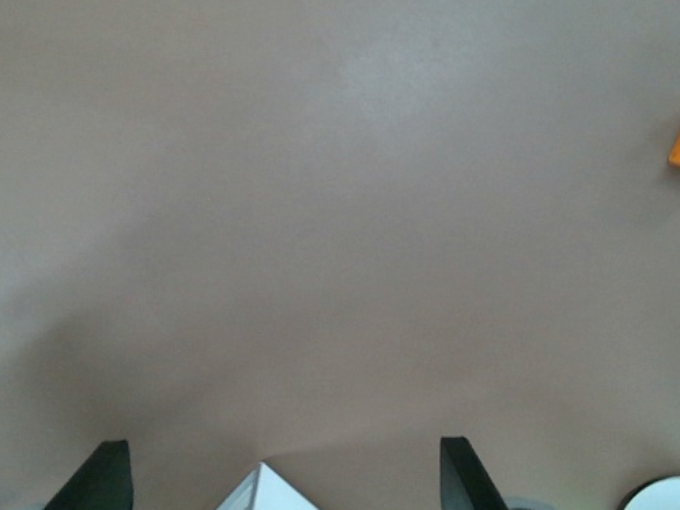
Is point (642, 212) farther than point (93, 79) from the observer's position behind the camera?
Yes

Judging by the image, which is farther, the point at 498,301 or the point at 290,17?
the point at 498,301

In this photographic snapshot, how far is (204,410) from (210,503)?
0.120 m

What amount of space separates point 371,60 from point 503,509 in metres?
0.533

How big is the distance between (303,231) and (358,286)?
0.088m

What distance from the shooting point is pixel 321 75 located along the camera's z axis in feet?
1.887

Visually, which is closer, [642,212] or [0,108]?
[0,108]

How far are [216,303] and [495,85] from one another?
1.303ft

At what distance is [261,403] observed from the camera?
619 mm

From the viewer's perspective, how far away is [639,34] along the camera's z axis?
58.4 centimetres

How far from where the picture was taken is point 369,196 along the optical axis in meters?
0.594

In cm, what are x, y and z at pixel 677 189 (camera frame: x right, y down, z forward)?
(38.5, -7.4, 61.0)

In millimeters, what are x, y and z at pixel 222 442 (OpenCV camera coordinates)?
(-141, 224, 622)

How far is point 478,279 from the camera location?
0.613m

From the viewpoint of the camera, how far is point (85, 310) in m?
0.595

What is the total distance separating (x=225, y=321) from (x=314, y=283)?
11.3 centimetres

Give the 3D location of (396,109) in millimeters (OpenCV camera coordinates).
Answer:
(62, -161, 584)

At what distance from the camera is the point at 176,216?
587mm

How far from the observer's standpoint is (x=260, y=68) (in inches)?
22.47

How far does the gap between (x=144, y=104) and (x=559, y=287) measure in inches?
20.24

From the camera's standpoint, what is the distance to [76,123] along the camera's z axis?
569 mm
